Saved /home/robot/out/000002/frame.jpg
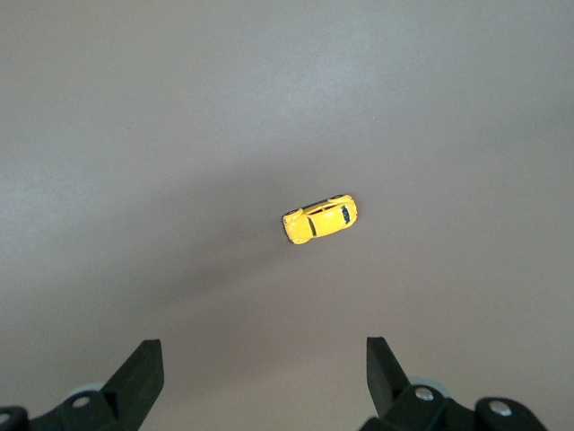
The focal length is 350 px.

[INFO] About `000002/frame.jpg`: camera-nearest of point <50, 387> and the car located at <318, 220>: car located at <318, 220>
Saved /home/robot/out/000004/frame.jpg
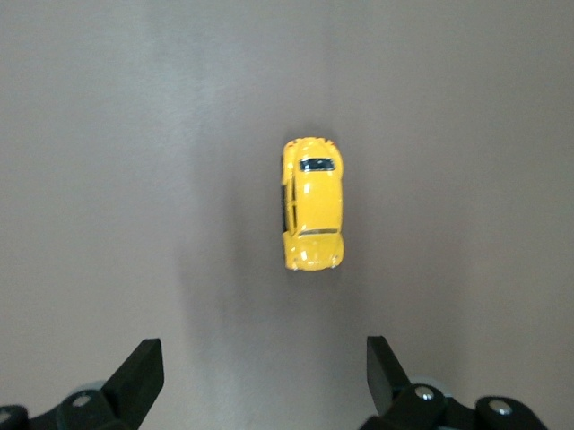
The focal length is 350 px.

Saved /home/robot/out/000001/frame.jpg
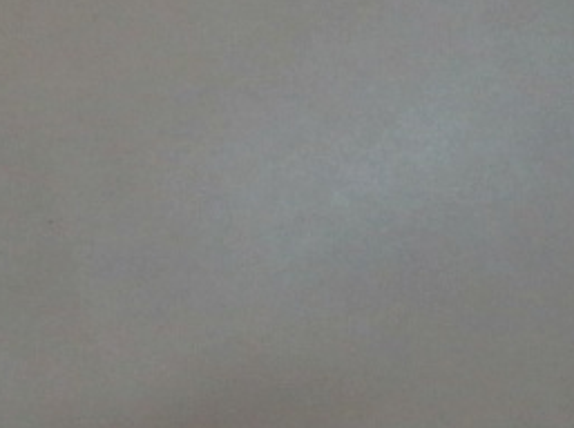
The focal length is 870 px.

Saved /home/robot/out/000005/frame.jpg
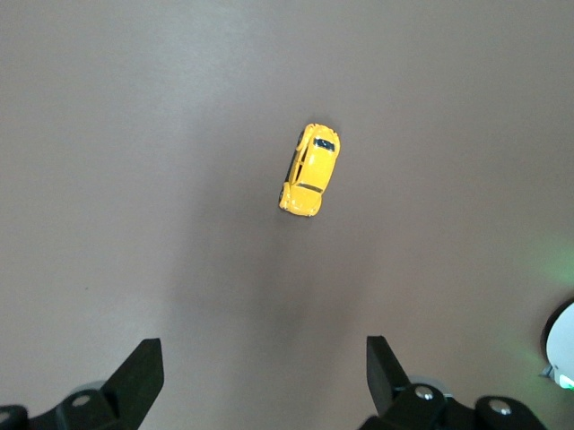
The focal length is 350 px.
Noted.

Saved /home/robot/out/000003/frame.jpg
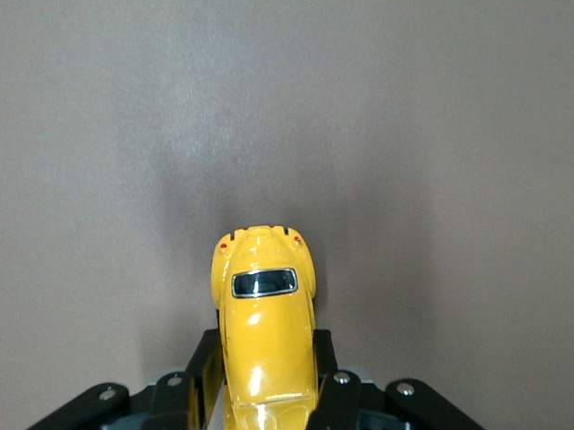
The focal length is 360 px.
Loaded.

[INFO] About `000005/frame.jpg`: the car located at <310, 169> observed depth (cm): 38.4
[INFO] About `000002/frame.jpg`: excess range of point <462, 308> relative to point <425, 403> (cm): 46.2
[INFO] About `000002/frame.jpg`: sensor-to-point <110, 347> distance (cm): 55.3
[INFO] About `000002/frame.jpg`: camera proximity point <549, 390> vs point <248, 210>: point <248, 210>
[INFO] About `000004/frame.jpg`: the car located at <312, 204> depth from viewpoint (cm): 26.2
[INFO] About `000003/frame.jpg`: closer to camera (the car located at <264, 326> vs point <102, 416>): point <102, 416>
